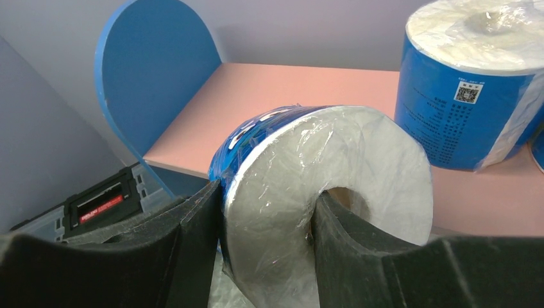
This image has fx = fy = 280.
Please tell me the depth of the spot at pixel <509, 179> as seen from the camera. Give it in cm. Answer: Somewhere near 22.4 centimeters.
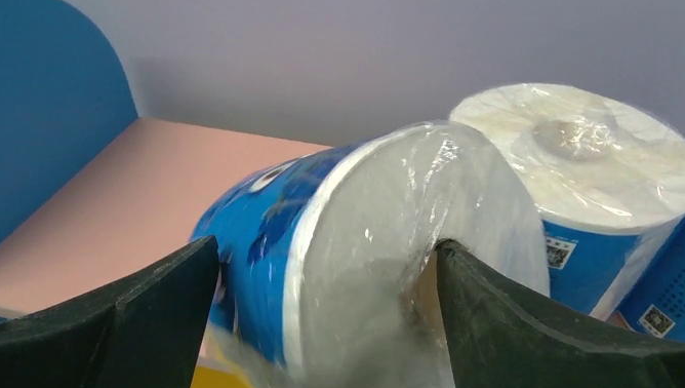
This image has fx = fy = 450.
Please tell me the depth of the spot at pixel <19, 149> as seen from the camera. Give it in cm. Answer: Somewhere near 28.2 centimeters.
